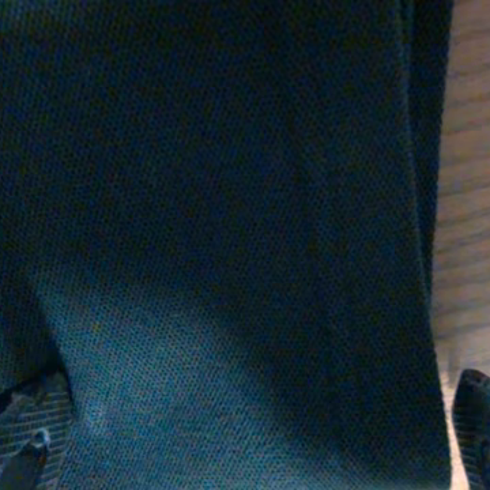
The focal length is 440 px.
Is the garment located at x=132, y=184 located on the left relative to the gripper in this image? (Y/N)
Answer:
Y
